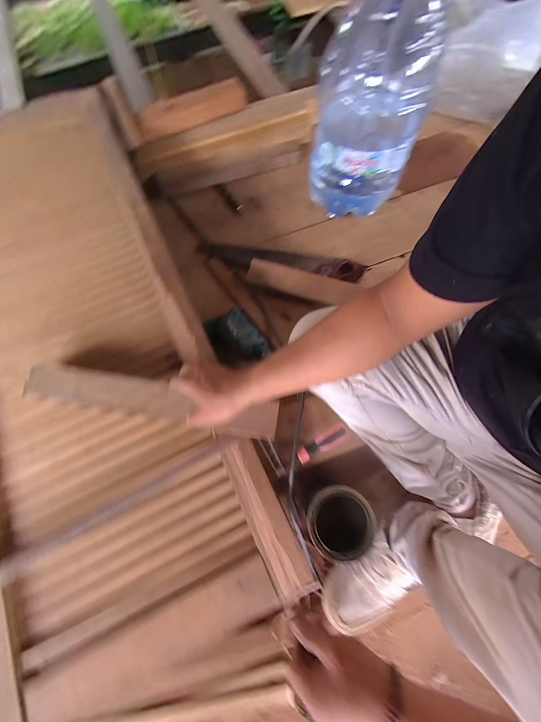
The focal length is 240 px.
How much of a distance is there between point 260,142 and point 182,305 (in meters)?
0.653

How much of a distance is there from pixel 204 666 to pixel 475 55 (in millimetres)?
1771

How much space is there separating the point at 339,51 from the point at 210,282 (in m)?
0.526

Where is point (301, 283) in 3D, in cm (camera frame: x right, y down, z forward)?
(7.9, -20.1, 63.2)

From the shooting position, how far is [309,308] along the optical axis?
2.099ft

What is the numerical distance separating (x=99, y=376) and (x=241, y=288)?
393 mm

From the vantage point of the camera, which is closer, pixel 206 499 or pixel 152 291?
pixel 206 499

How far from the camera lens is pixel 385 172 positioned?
1.949ft

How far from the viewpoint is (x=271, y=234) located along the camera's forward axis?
0.745 metres

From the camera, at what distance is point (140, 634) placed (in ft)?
1.196

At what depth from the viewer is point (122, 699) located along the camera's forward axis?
1.271ft

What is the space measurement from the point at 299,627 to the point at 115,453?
382mm

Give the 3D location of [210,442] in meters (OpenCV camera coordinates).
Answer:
(-0.109, 0.149, 0.446)

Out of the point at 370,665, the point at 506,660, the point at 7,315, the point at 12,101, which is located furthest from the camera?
the point at 12,101

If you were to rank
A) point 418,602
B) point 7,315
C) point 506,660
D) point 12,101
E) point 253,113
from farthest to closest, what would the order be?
point 12,101 > point 253,113 > point 7,315 > point 418,602 > point 506,660

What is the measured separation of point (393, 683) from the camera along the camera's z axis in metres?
0.252

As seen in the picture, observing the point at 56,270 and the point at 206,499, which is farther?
the point at 56,270

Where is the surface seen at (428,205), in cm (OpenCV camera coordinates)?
(48.2, -47.5, 74.7)

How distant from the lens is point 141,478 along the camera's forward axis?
1.408ft

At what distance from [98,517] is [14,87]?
1.690m

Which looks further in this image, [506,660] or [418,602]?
[418,602]

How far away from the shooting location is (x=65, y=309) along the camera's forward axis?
0.535 m

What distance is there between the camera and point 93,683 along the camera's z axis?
35.1 cm
